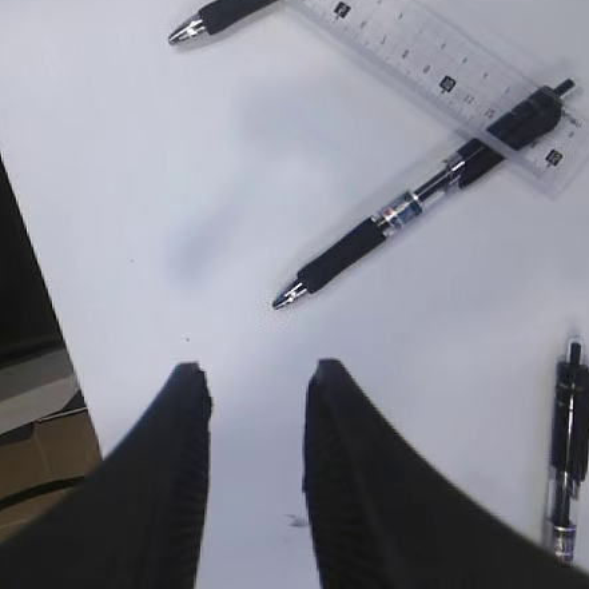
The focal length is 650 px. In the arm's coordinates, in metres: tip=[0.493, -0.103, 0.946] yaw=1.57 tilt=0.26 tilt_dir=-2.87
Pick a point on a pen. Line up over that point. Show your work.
Pen: pixel (577, 385)
Where the gripper would land: (271, 236)
Gap right in the picture ≈ 0.125 m
Gap up in the picture ≈ -0.058 m
Picture right, in the arm's axes = (cos(yaw), sin(yaw)) = (cos(1.57), sin(1.57)) = (0.001, 1.000)
Picture up, in the arm's axes = (-sin(yaw), cos(yaw)) = (-1.000, 0.001)
Move = gap right × picture right + gap up × picture up = 0.125 × (0.001, 1.000) + (-0.058) × (-1.000, 0.001) = (0.058, 0.125) m
Target = tip + move = (0.493, -0.103) + (0.058, 0.125) = (0.551, 0.022) m
Length of the move = √(0.058² + 0.125²) = 0.138 m
Lined up to begin with (within 0.02 m)? 0.138 ≥ 0.02, so no
